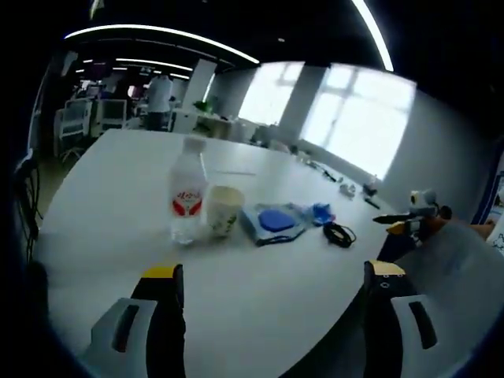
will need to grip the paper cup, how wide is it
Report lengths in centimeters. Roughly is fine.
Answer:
6
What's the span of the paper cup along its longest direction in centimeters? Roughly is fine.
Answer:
10
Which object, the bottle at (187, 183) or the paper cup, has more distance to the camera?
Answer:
paper cup
